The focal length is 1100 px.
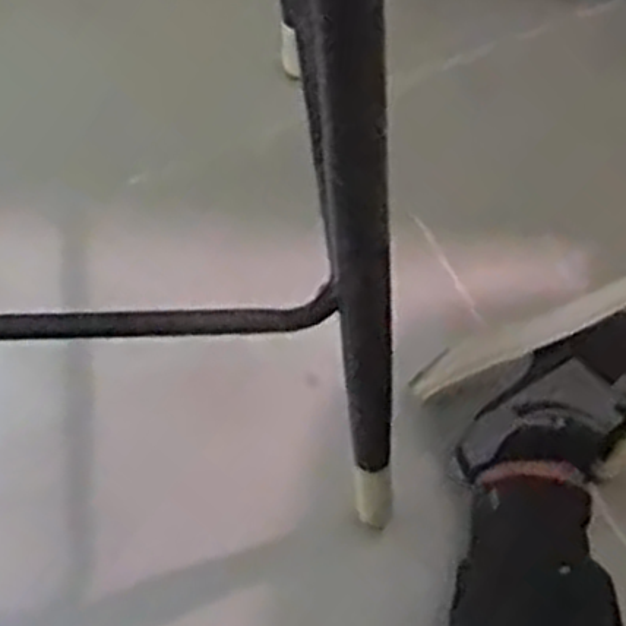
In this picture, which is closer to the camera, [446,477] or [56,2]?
[446,477]

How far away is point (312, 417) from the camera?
0.915 meters

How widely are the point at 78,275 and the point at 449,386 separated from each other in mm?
325

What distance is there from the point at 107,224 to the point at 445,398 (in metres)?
0.326

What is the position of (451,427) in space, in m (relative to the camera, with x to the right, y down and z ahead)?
(0.106, 0.090, 0.865)

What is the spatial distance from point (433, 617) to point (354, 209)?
0.375 metres

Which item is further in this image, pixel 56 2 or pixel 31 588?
pixel 56 2

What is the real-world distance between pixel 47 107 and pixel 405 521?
0.489 metres

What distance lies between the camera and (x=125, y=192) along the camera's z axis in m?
0.966

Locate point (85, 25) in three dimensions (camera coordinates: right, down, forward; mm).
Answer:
(-210, -264, 1017)

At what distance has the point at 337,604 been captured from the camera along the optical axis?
2.755ft

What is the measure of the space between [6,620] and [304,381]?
313mm

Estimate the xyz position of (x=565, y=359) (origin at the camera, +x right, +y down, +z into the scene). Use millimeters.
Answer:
(191, 37, 872)

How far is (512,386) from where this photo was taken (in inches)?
34.22

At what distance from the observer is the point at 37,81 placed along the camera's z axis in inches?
39.57

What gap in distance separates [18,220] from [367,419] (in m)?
0.401

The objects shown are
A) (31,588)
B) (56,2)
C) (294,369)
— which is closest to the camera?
(31,588)

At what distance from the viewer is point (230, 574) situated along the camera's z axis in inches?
33.20

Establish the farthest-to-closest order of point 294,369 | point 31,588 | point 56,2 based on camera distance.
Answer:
point 56,2 > point 294,369 > point 31,588

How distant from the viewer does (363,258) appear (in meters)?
0.610

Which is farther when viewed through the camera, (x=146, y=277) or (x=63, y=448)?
(x=146, y=277)

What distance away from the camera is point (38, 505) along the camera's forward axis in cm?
82.3

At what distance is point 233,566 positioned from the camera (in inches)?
33.24
